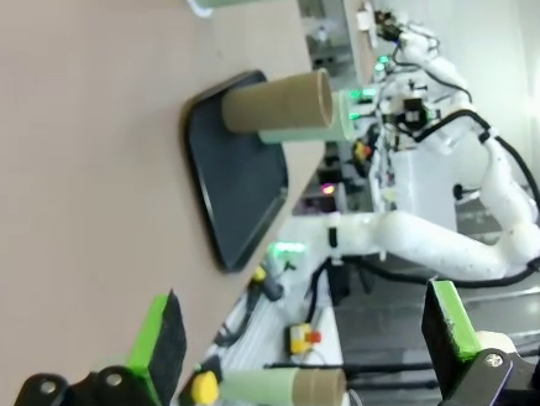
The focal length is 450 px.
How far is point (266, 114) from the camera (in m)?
0.66
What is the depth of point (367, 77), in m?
2.58
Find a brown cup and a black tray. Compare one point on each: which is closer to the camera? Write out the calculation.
Brown cup: pixel (299, 100), depth ≈ 63.0 cm
Black tray: pixel (239, 172), depth ≈ 72.2 cm
Compare the depths: 63.0 < 72.2
Answer: brown cup
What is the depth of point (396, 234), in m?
1.06
